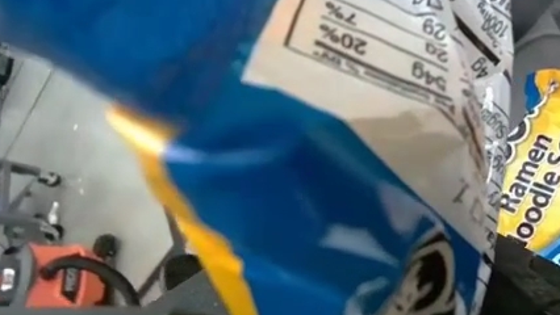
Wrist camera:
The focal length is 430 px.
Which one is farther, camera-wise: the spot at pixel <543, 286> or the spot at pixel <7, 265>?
spot at pixel <7, 265>

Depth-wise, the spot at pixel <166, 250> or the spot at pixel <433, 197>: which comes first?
spot at pixel <433, 197>

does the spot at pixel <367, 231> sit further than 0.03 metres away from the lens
Yes.

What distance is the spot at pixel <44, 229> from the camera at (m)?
3.0

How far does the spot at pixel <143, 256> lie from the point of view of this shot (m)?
2.2

